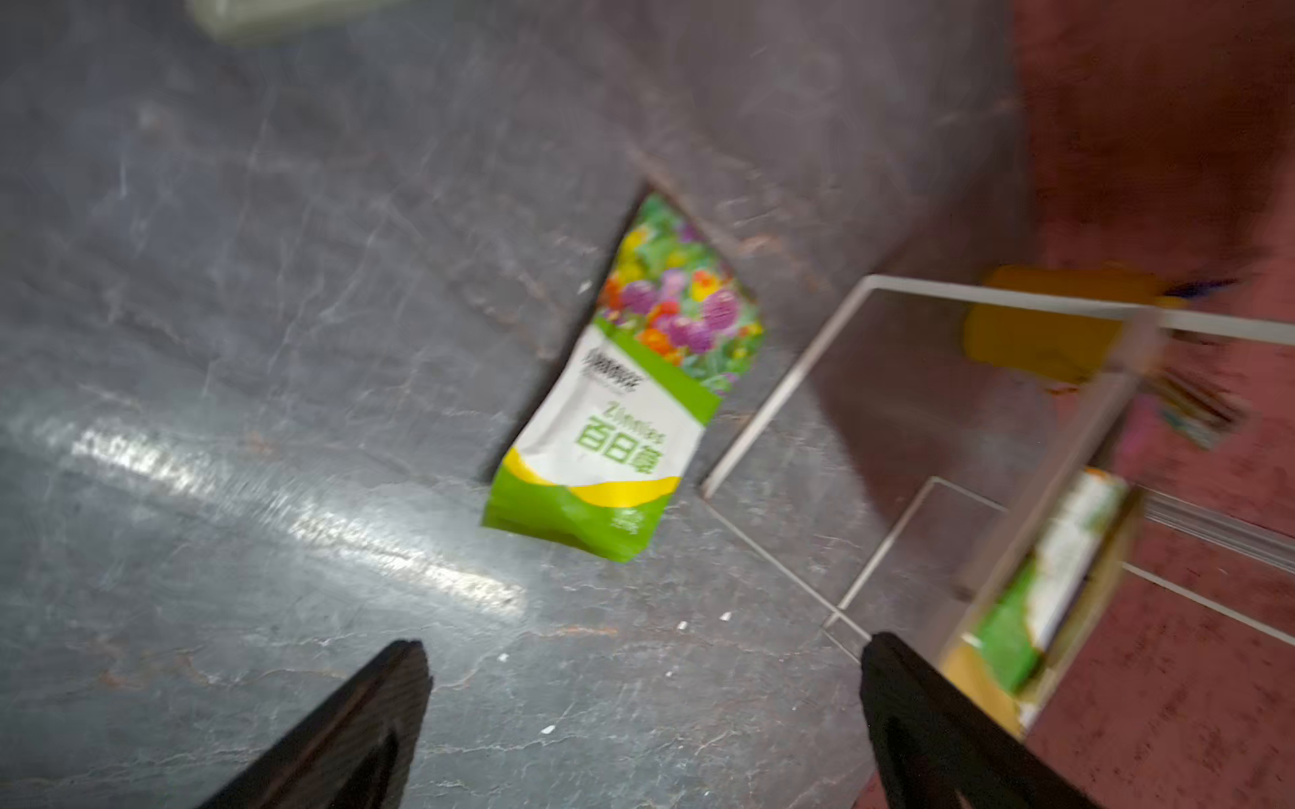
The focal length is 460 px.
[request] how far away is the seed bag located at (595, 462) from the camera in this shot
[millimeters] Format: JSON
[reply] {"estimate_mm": 258}
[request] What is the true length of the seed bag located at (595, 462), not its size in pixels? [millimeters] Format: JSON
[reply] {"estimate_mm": 175}
